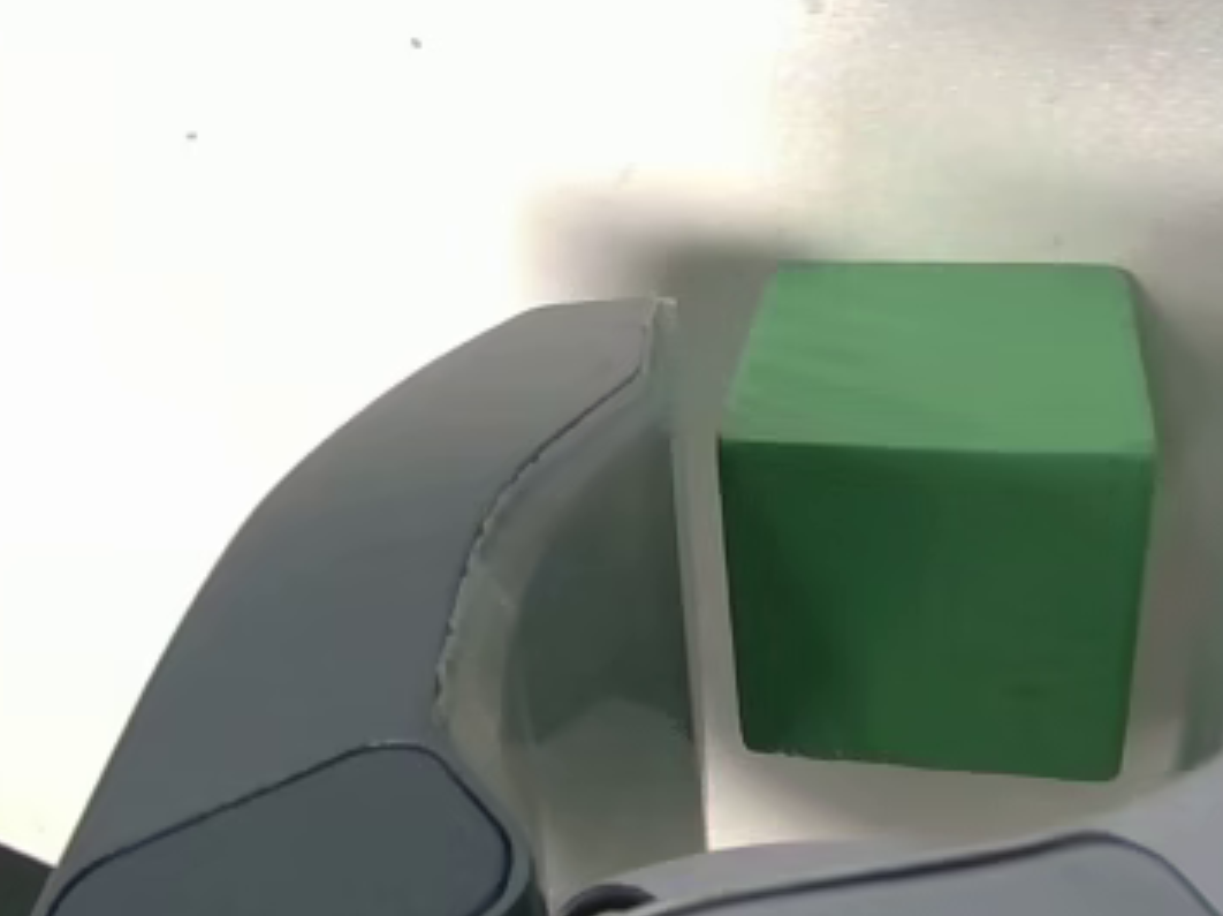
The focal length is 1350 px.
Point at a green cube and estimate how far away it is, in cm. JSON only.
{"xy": [941, 516], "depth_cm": 12.7}
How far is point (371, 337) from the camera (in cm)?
17.9
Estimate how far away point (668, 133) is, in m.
0.15
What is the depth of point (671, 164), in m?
0.16
